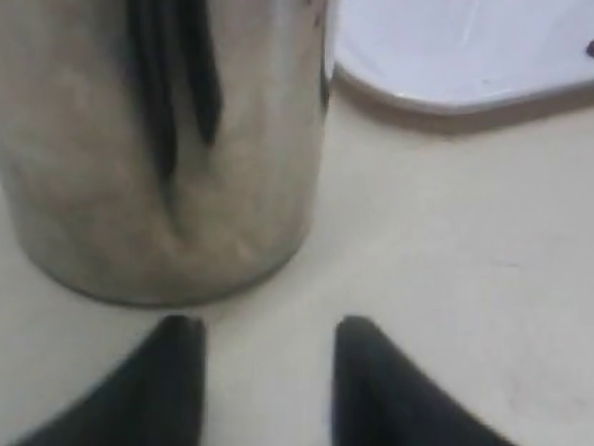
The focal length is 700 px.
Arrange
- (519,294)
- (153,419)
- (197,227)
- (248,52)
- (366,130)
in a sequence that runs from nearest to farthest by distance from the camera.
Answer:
(153,419), (248,52), (197,227), (519,294), (366,130)

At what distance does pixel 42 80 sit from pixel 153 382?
5.8 cm

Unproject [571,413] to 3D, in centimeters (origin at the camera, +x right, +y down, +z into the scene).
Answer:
(5.5, 3.8, 14.4)

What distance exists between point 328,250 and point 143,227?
50 millimetres

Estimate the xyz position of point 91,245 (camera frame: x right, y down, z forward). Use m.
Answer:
(-0.043, 0.005, 0.145)

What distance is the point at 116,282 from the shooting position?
0.494 ft

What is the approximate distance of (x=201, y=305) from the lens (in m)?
0.156

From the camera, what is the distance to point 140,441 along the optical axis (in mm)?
76

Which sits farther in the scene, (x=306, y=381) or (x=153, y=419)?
(x=306, y=381)

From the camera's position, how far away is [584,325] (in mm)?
160

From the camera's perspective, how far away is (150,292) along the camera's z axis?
0.152m

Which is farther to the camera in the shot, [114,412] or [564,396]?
[564,396]

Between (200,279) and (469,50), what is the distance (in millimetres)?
134

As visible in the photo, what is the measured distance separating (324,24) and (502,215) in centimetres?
7.8

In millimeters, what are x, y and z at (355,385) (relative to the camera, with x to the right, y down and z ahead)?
(8, 22, 98)

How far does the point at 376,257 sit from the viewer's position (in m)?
0.170

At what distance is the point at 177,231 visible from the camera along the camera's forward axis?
141mm

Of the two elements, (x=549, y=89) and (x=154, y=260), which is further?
(x=549, y=89)

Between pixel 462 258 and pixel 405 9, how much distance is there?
0.118 meters

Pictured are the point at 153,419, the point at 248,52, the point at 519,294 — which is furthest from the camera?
the point at 519,294

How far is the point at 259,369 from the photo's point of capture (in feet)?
0.476

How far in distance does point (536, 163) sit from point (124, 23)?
0.132m

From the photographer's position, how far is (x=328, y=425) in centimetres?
13.7
